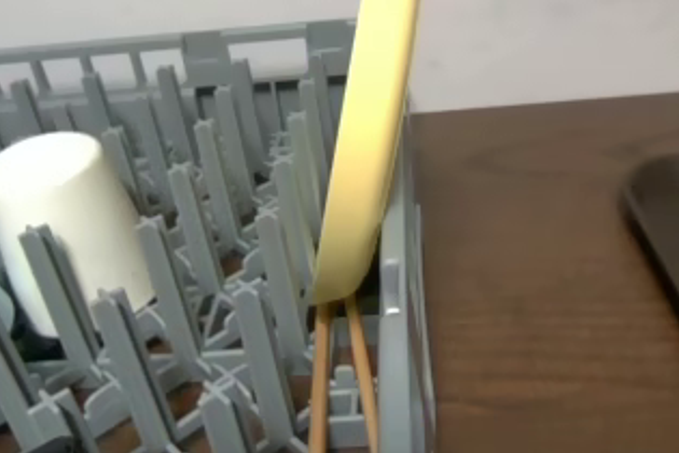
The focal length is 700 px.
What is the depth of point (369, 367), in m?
0.318
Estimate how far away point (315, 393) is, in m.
0.303
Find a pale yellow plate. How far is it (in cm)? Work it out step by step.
Position in the image: (382, 46)
Opposite edges: (344, 107), (401, 117)
Size in pixels = √((401 − 344)² + (117 − 107)²) = 58 px
Physical size ≈ 2.1 cm
Distance from the camera = focal length × physical size / size in pixels = 700 × 2.1 / 58 = 25.3 cm
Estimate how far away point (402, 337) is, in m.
0.215
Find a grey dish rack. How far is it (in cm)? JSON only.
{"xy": [214, 132], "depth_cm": 39.9}
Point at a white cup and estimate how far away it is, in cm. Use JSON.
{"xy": [48, 182], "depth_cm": 32.0}
